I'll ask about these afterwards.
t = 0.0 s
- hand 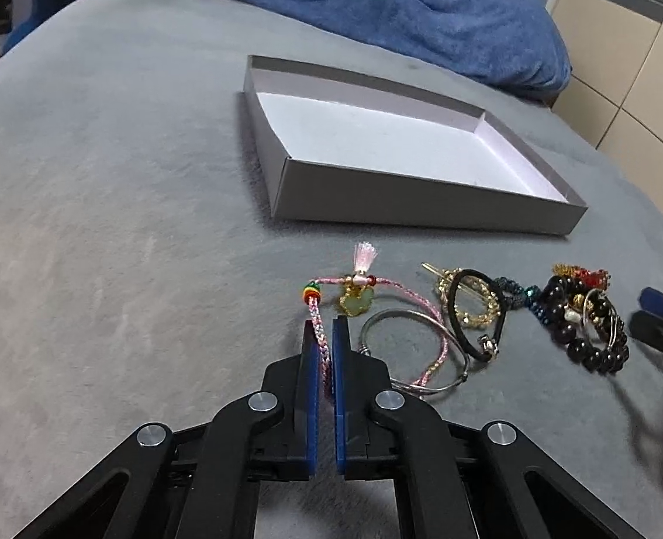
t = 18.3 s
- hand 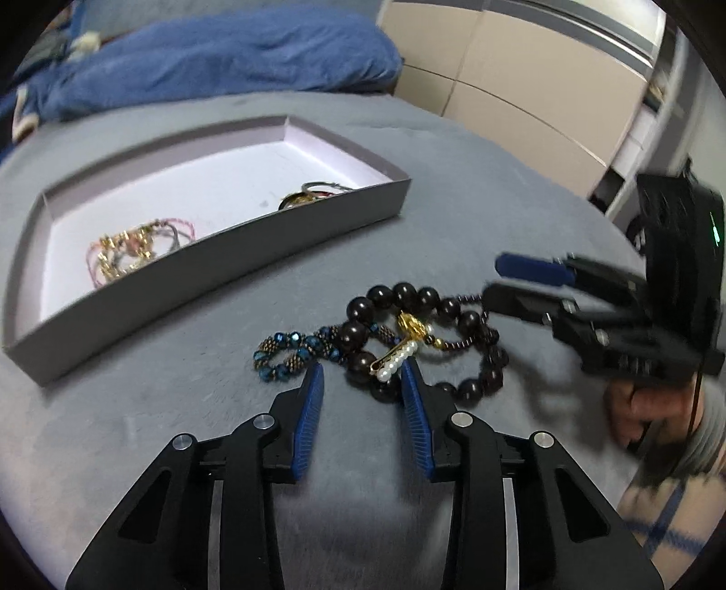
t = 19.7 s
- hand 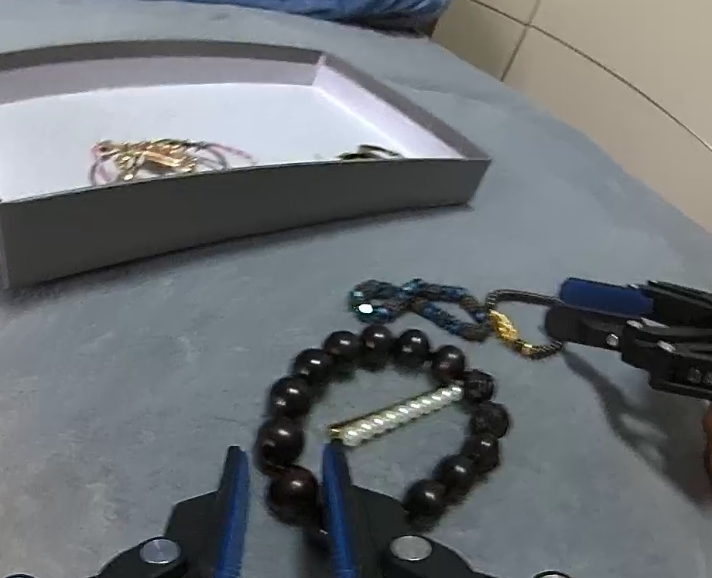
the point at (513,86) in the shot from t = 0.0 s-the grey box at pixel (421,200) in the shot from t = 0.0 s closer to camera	grey box at pixel (421,200) in the shot from t = 0.0 s
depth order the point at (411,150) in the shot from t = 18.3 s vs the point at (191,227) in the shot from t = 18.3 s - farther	point at (411,150) in the shot from t = 18.3 s
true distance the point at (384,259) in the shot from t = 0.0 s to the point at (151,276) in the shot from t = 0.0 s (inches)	4.6
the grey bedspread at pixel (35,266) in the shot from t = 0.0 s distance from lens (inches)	4.5
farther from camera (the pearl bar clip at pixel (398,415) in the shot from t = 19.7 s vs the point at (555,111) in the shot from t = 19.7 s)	point at (555,111) in the shot from t = 19.7 s
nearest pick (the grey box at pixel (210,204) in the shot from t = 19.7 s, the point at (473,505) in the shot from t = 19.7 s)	point at (473,505) in the shot from t = 19.7 s
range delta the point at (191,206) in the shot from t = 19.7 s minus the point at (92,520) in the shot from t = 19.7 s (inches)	2.8
